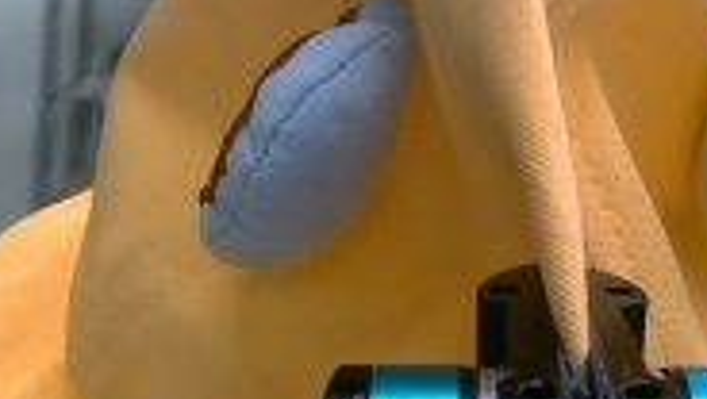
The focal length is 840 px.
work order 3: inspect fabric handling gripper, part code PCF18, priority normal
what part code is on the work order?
it's PCF18
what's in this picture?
a close-up of yellow-orange fabric with a padded light blue oval piece edged in dark brown, and a black gripper with bright blue parts pinching a fold of the cloth.
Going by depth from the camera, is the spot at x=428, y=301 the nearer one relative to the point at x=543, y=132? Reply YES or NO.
NO
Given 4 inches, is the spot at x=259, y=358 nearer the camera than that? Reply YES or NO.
NO
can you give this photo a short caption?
a robot gripper holding a fold of yellow-orange cloth beside a puffy blue patch.
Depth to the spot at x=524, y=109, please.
~3.9 inches
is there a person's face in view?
no, there's no face in view.
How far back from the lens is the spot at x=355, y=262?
~6.1 inches
